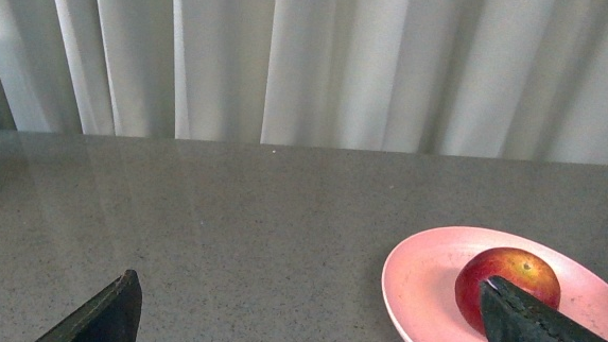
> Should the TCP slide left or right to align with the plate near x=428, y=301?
Right.
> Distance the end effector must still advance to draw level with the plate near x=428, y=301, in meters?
Approximately 0.233 m.
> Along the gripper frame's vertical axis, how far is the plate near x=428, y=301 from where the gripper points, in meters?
Down: 0.226 m.
